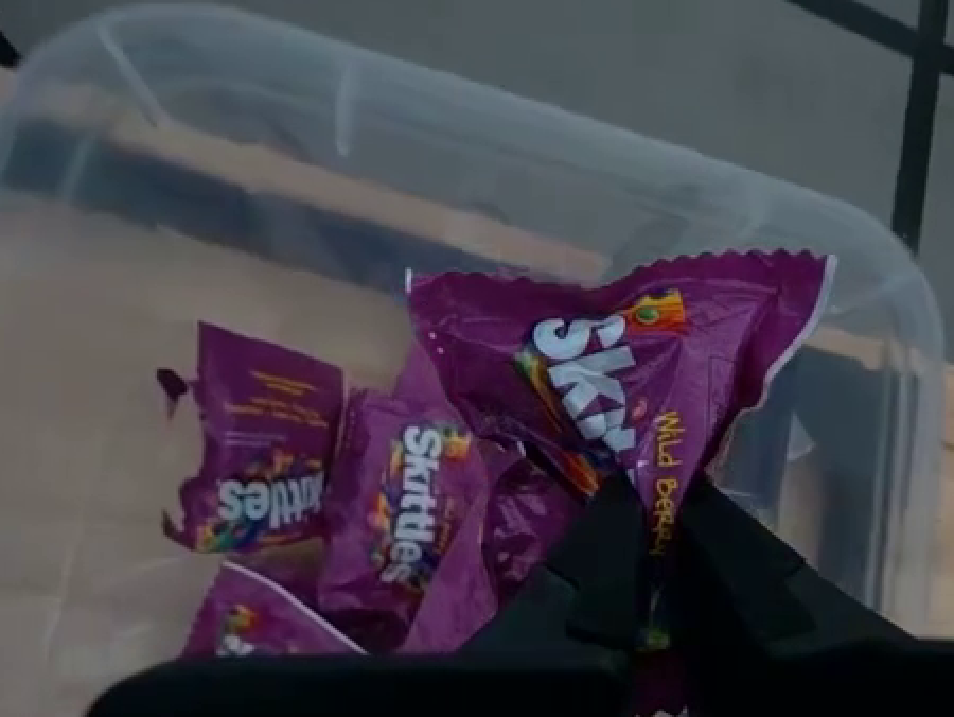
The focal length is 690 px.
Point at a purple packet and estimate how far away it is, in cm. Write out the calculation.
Location: (263, 391)
Opposite edges: (238, 549), (276, 347)
Apparent size = sqrt((276 - 238)**2 + (549 - 347)**2) = 206 px
True size ~ 6.1 cm
Distance = focal length * true size / apparent size = 690 * 6.1 / 206 = 20.4 cm
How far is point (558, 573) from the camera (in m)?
0.07
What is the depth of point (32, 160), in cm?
23.5
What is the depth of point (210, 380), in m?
0.18
